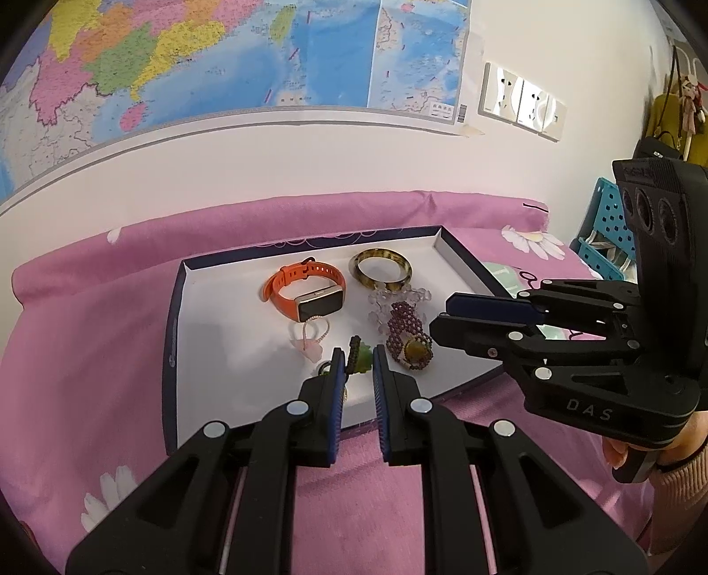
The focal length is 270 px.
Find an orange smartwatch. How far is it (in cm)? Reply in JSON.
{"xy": [328, 300], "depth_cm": 22.4}
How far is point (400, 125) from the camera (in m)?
0.304
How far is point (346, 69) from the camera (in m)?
0.235
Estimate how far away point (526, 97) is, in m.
0.306
